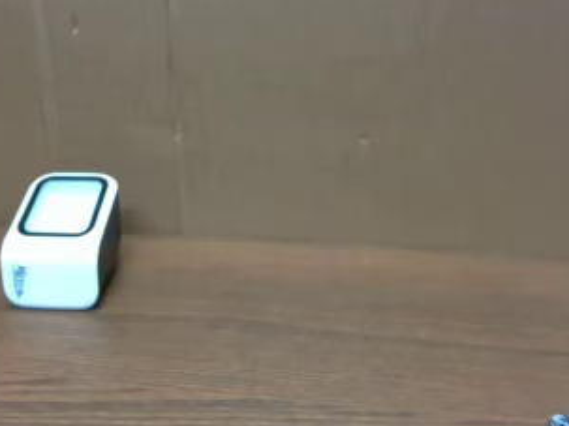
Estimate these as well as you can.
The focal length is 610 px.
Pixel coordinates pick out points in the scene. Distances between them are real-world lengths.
The Euclidean distance from the spot at x=410, y=74 to the spot at x=147, y=226 measures thirteen inches.
In camera coordinates, the spot at x=367, y=349 has a depth of twenty inches.
From the viewpoint, the spot at x=147, y=226 is farther than the spot at x=410, y=74 by approximately four inches.
